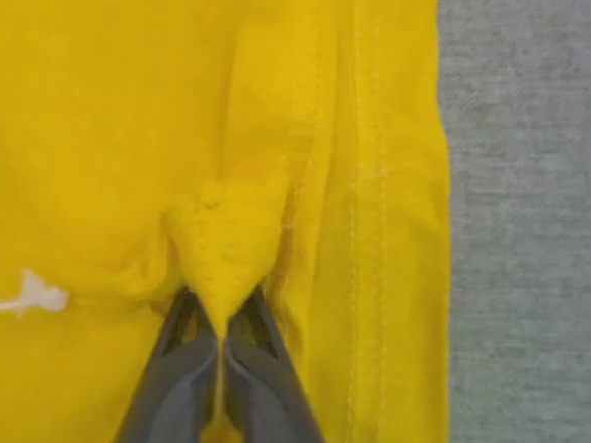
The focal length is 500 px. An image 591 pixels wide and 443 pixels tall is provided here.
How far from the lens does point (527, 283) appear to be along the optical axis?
9.4 cm

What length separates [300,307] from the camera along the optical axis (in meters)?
0.094

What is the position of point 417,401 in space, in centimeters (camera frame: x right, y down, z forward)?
(2.0, 3.1, 9.0)

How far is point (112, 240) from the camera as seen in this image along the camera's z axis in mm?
97

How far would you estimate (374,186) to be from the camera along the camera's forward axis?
0.097 metres

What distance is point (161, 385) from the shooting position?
7.0 cm

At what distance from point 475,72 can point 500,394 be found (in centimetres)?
5.9

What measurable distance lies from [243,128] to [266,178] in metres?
0.011

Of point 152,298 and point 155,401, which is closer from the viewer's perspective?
point 155,401

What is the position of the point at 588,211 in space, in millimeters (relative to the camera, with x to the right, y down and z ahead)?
(50, -2, 97)

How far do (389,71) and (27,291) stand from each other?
0.084 meters

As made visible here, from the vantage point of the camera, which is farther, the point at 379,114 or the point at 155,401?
the point at 379,114

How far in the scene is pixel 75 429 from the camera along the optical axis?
90 mm

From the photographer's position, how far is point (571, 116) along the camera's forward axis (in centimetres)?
10.1

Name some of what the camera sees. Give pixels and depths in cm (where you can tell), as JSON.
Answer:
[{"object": "small white thread tag", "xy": [47, 298]}, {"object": "garment", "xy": [224, 250], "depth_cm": 8.7}]

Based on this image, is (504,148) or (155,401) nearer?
(155,401)

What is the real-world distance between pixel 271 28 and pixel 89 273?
6.2cm

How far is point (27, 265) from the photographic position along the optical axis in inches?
3.74
